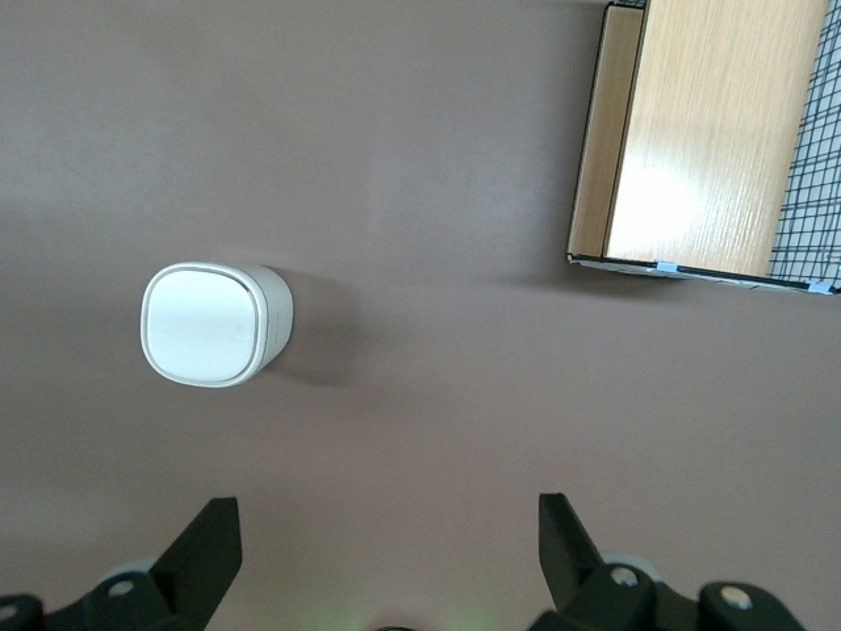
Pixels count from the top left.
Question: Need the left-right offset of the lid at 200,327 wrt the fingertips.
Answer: left: 22.8 centimeters

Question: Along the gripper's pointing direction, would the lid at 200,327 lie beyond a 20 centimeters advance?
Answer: yes

